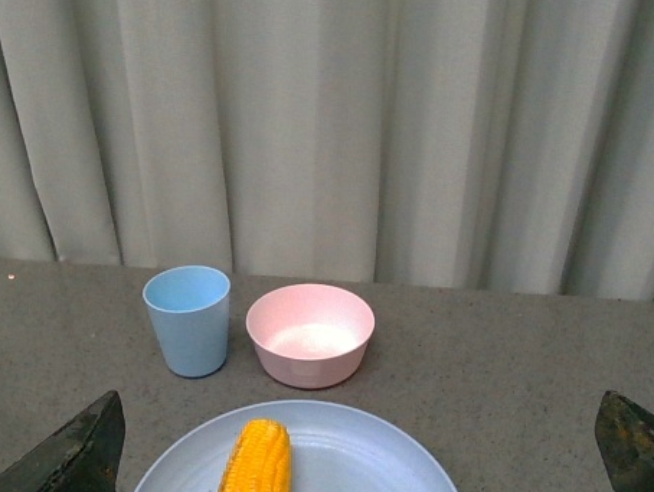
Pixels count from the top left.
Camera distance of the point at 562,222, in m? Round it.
0.64 metres, roughly.

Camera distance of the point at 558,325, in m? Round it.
0.61 metres, roughly.

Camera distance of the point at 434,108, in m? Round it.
0.59 metres, roughly.

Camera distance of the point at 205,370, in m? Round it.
0.52 metres, roughly.

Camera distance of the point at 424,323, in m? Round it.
0.61 metres, roughly.

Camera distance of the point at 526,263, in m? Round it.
0.68 metres, roughly.

